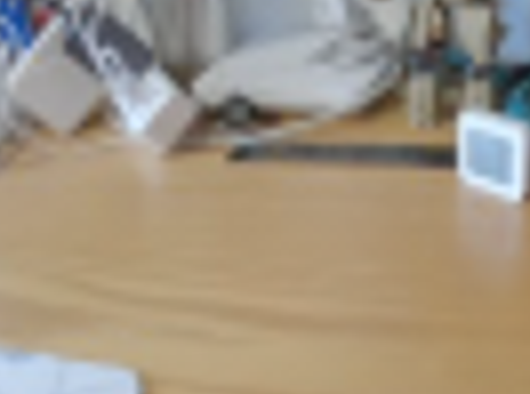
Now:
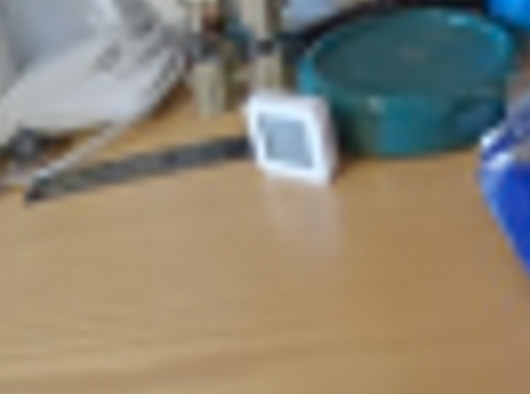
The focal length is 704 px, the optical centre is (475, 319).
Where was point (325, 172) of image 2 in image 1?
[519, 191]
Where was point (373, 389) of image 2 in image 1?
out of view
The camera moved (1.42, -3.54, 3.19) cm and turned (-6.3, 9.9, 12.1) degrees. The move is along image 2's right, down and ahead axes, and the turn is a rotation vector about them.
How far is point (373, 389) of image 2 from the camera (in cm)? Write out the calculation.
Same point in image 1: out of view, so can't triangulate
Estimated depth ≈ 25.9 cm
